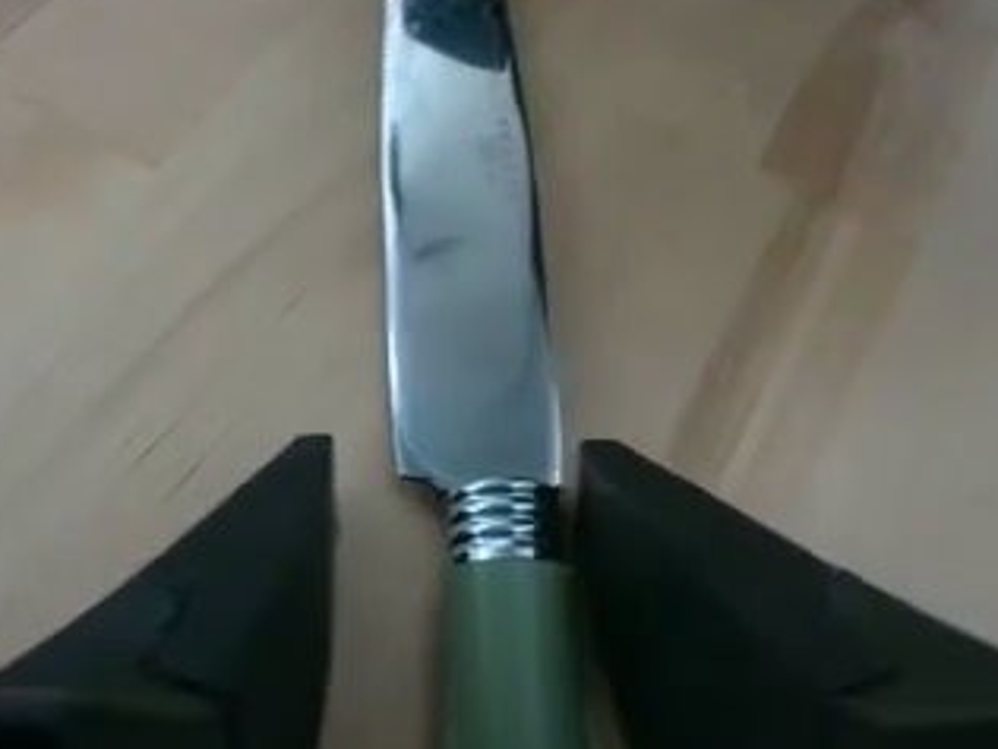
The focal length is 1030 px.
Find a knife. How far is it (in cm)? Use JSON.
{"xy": [465, 276], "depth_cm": 11.8}
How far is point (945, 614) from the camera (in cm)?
10.8
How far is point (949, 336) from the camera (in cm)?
12.5
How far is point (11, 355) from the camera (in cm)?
11.9
